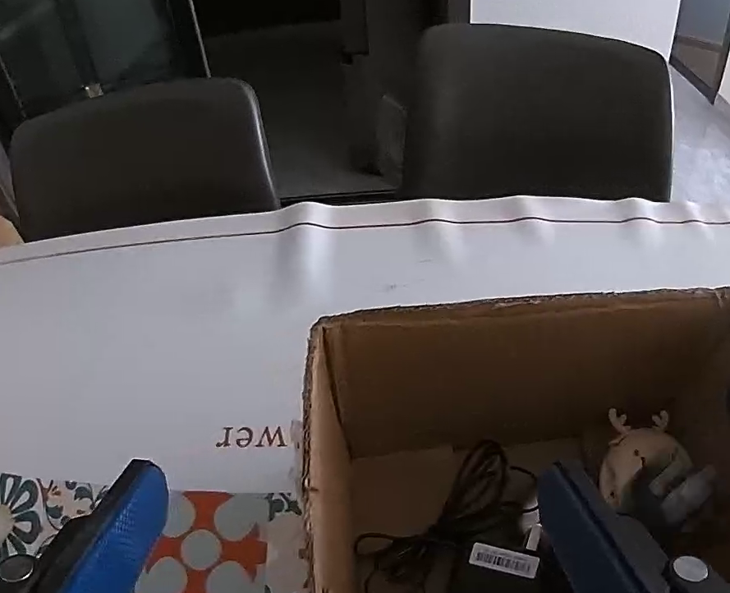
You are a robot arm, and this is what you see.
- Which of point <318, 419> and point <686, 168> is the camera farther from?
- point <686, 168>
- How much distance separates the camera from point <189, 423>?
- about 35.7 centimeters
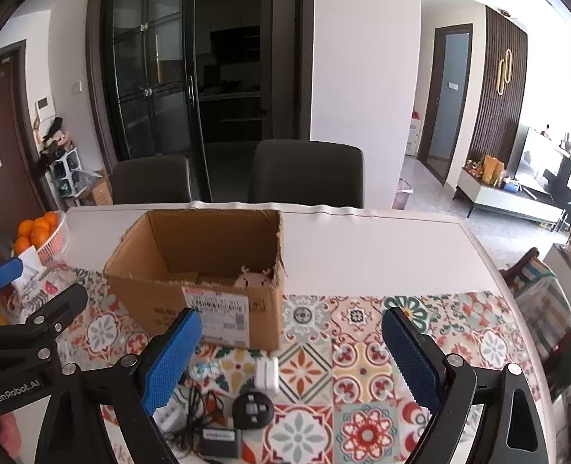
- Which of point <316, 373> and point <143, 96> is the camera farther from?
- point <143, 96>
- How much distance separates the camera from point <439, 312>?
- about 36.7 centimeters
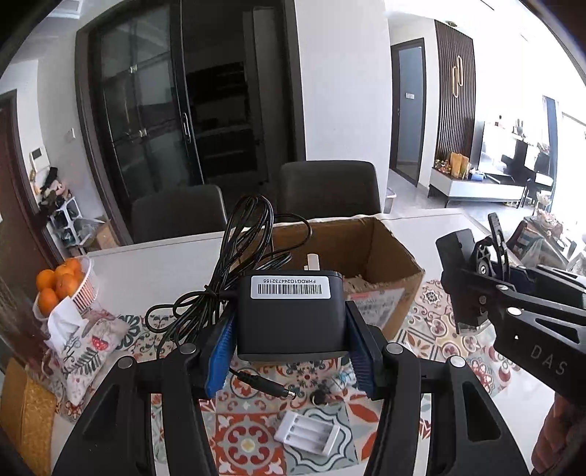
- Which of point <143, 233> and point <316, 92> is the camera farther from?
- point <316, 92>
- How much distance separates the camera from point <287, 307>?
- about 9.9 centimeters
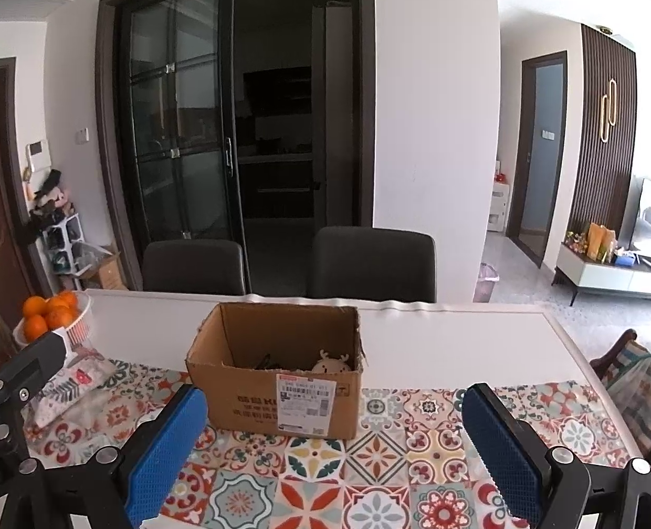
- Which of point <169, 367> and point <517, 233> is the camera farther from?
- point <517, 233>
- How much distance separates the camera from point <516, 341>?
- about 63.1 centimeters
